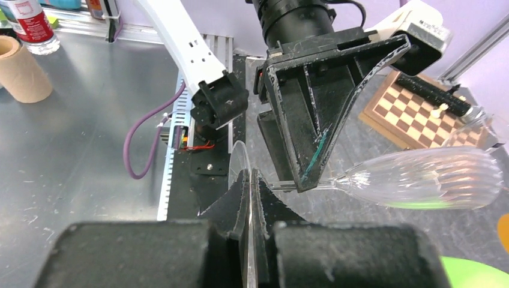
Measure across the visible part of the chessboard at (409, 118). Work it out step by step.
Actual size ≈ 19.8 cm
Edge pixels: (376, 93), (442, 143)
Size in pixels = sqrt((442 - 376)^2 + (143 - 93)^2) = 83 px
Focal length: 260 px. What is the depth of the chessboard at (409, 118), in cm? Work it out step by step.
Depth = focal length * actual size / size in pixels = 260 * 19.8 / 83 = 62.0 cm
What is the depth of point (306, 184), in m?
0.169
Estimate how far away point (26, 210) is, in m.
0.402
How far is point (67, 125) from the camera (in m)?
0.488
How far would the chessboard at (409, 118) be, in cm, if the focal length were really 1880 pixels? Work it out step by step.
Depth = focal length * actual size / size in pixels = 1880 * 19.8 / 83 = 448.5 cm
